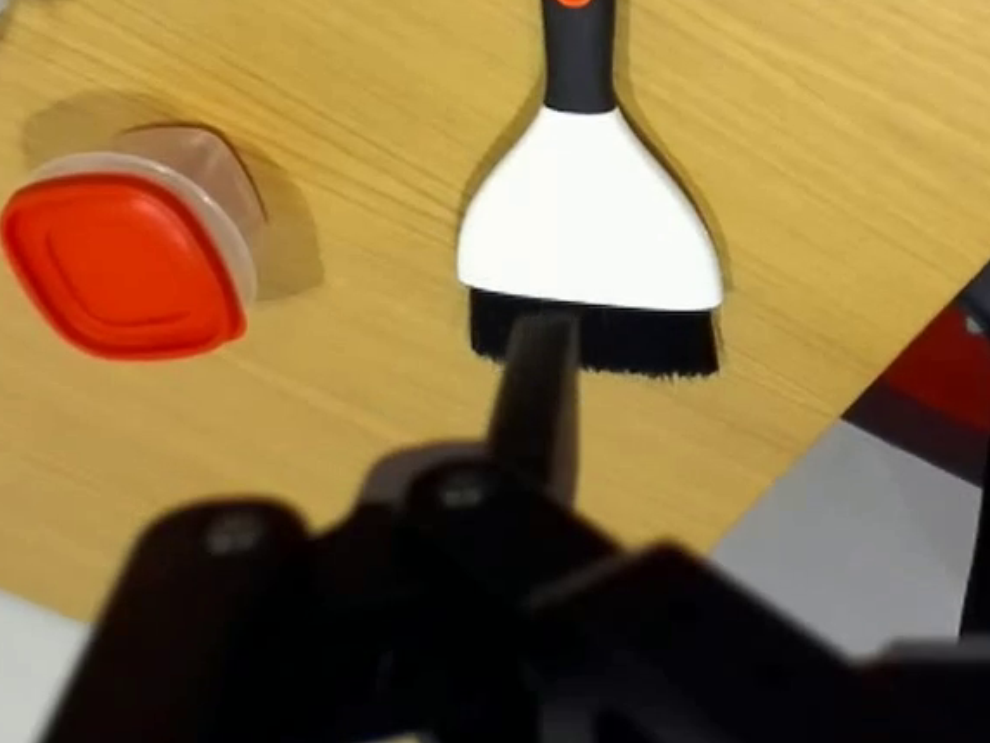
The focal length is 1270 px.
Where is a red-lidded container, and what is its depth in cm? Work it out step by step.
Pixel: (134, 222)
Edges: (28, 295), (259, 206)
Size in the image = √((259 − 28)² + (295 − 206)²) = 248 px
True size ≈ 12.8 cm
Depth = focal length × true size / size in the image = 1270 × 12.8 / 248 = 65.5 cm
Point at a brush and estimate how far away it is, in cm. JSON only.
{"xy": [587, 243], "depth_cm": 69.4}
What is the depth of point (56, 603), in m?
1.000
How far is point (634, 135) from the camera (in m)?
0.653
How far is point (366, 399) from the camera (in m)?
0.808
